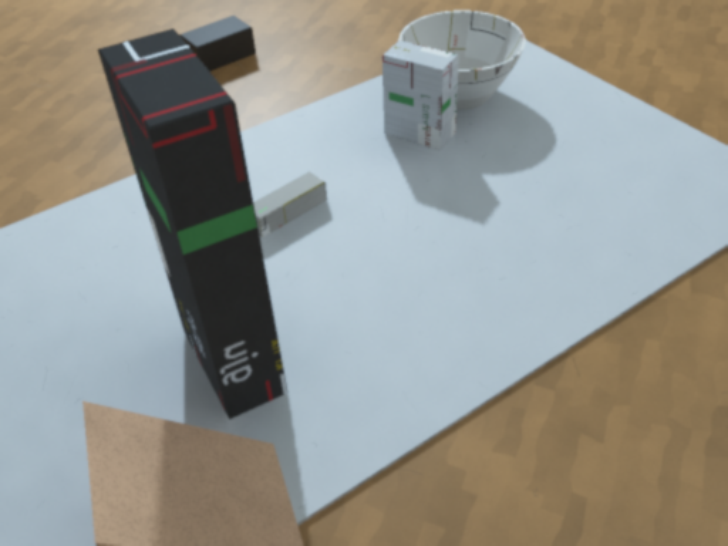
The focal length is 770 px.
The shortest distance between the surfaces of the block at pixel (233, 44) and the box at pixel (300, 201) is 198 mm.
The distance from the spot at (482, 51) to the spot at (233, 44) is 214 mm.
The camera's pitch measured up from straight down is 46°.
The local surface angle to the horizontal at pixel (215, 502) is 44°.
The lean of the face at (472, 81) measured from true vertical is 22°.
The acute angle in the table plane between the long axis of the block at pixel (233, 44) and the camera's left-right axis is 37°.
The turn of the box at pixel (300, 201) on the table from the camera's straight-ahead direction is 50°.
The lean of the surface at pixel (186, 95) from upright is 90°.
